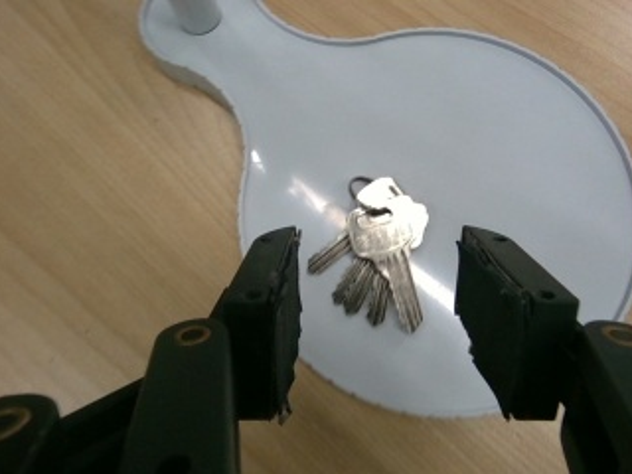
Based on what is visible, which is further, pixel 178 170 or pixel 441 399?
pixel 178 170

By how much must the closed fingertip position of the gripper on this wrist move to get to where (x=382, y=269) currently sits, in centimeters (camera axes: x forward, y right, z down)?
(5.8, 1.1, 0.4)

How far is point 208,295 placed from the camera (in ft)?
0.62

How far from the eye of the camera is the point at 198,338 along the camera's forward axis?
0.07 meters

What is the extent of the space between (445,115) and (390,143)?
0.093 ft

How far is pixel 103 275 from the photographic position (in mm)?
196

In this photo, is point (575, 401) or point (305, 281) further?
point (305, 281)

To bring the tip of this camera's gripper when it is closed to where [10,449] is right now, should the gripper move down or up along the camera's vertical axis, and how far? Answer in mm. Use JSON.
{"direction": "down", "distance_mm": 16}

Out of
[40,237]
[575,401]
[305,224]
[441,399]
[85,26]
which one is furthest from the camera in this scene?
[85,26]

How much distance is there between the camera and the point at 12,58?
22.7 cm

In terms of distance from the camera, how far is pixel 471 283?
9.5cm

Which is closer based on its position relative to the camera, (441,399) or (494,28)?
(441,399)

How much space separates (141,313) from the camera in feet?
0.62

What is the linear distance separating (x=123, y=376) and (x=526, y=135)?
20.1 centimetres

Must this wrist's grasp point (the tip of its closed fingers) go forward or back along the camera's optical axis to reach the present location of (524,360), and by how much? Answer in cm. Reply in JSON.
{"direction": "back", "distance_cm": 3.9}

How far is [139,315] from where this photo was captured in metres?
0.19

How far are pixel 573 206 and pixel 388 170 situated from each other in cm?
7.9

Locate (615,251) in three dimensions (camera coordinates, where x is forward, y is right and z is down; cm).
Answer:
(16.6, 12.1, 0.6)

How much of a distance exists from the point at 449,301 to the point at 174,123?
0.15 metres

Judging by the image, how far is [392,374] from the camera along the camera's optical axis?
6.32 inches

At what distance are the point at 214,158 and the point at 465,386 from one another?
0.479 feet

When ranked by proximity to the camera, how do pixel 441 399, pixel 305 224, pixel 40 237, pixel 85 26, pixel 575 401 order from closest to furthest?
pixel 575 401, pixel 441 399, pixel 305 224, pixel 40 237, pixel 85 26

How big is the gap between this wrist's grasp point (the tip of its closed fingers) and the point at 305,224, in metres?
0.07

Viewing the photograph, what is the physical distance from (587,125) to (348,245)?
0.12m

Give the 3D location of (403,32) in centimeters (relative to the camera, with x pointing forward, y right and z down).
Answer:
(19.5, 4.1, -9.4)

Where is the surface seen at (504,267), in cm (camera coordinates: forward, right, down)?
(8.2, 3.7, 0.6)

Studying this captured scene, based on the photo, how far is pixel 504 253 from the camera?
0.09 meters
